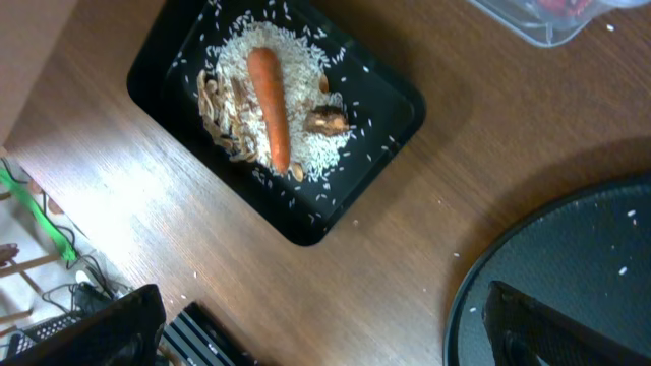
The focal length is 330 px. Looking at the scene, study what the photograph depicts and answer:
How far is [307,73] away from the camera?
332 millimetres

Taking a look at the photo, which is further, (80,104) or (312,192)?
(80,104)

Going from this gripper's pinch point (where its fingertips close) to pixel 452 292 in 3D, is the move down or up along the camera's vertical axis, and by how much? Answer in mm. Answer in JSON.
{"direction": "down", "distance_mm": 79}

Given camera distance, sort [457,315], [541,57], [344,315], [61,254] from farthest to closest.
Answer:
[61,254] → [344,315] → [457,315] → [541,57]

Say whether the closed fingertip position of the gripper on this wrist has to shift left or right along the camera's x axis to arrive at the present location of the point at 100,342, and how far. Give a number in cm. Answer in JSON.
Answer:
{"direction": "left", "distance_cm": 4.7}

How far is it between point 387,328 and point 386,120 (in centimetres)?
22.8

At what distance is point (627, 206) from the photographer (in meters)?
0.285

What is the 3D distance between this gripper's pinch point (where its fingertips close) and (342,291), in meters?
0.291

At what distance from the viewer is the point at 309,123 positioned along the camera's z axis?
0.326m

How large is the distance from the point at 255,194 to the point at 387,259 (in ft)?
0.524

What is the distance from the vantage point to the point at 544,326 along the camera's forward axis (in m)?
0.070

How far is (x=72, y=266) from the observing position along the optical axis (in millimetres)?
1672

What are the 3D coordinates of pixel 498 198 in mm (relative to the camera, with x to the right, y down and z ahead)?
(165, 14, 315)

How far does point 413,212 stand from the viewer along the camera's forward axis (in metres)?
0.338

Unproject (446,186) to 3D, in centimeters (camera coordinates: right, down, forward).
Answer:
(11.7, 0.2, 32.6)

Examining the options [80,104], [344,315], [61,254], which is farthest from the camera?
[61,254]

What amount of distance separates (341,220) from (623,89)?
276 millimetres

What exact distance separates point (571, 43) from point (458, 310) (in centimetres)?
26.4

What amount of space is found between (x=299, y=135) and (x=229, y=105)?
84 millimetres

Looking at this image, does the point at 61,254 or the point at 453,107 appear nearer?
the point at 453,107

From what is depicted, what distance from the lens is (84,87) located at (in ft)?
1.352

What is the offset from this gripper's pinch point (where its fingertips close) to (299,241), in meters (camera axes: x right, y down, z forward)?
(-0.028, 0.027, 0.255)

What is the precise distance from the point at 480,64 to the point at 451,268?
200 mm

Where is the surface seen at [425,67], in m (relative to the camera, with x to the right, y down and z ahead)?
(0.094, -0.111, 0.312)

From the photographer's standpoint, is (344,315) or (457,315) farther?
(344,315)

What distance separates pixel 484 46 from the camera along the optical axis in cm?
29.7

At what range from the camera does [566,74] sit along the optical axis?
285 mm
